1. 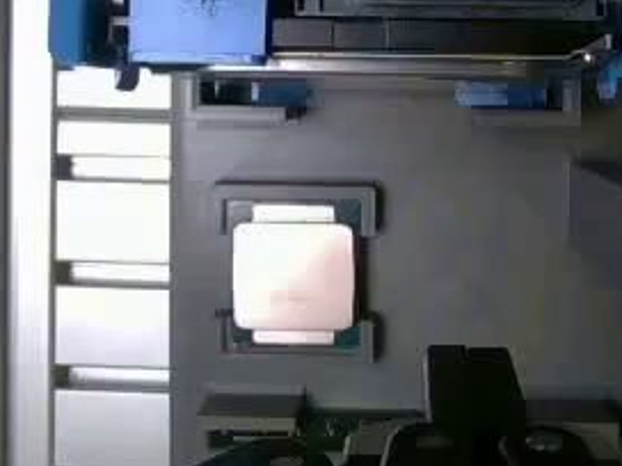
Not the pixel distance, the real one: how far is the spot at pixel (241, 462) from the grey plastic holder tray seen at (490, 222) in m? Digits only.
0.225
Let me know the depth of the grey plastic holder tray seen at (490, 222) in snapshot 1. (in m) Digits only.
0.320
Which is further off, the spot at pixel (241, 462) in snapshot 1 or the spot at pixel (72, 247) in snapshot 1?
spot at pixel (72, 247) in snapshot 1
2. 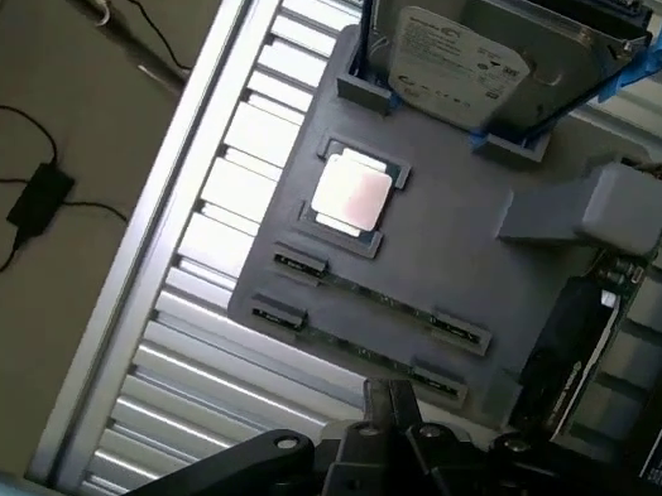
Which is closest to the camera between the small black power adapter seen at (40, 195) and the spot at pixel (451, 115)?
spot at pixel (451, 115)
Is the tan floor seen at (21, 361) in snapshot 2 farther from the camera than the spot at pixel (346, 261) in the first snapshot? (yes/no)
Yes
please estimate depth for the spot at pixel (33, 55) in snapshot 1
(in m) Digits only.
0.338
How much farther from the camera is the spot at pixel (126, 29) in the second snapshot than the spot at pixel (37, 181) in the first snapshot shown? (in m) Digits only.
0.205
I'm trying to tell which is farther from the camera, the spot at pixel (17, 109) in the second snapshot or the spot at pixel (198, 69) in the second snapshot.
spot at pixel (17, 109) in the second snapshot
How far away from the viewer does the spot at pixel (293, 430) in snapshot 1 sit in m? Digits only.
0.318
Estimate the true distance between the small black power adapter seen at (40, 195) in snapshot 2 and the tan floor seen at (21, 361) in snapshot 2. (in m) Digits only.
0.407
